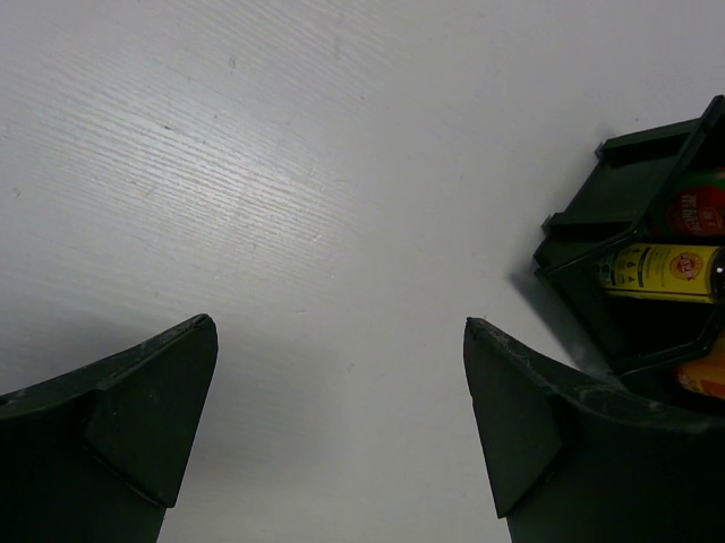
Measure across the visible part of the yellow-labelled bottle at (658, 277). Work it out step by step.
Actual size ≈ 3.8 cm
Edges: (658, 299), (660, 244)
Size in the image = √((660 - 658)² + (299 - 244)²) = 55 px
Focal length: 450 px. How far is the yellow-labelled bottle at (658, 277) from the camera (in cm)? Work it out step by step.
Depth = focal length · actual size / size in the image = 450 · 3.8 / 55 = 31.1 cm
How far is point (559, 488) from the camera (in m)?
0.079
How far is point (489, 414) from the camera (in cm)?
11.9
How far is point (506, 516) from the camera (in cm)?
10.5
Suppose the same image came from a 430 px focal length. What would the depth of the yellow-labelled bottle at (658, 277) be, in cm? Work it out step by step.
Depth = focal length · actual size / size in the image = 430 · 3.8 / 55 = 29.7 cm
